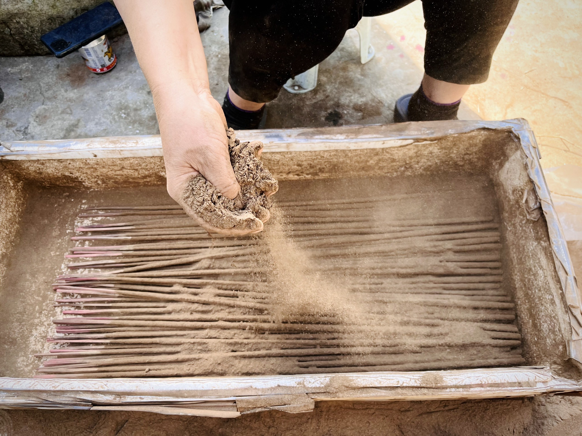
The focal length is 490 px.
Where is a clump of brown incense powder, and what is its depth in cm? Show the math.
Pixel: (245, 200)
Opposite edges: (205, 227), (262, 143)
Size in the image = √((262 − 205)² + (227 − 143)²) = 102 px
Real size ≈ 10.5 cm
Depth = focal length × real size / size in the image = 490 × 10.5 / 102 = 50.4 cm
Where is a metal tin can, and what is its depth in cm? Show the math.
Pixel: (99, 55)
Opposite edges: (89, 42), (110, 69)
Size in the image = √((110 − 89)² + (69 − 42)²) = 34 px
Real size ≈ 6.2 cm
Depth = focal length × real size / size in the image = 490 × 6.2 / 34 = 89.4 cm
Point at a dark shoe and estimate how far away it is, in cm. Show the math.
Pixel: (423, 109)
Opposite edges: (394, 107), (458, 110)
Size in the image = √((458 − 394)² + (110 − 107)²) = 64 px
Real size ≈ 10.1 cm
Depth = focal length × real size / size in the image = 490 × 10.1 / 64 = 77.3 cm
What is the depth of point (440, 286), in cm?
62.2
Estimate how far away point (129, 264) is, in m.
0.64
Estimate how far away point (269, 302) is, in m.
0.60
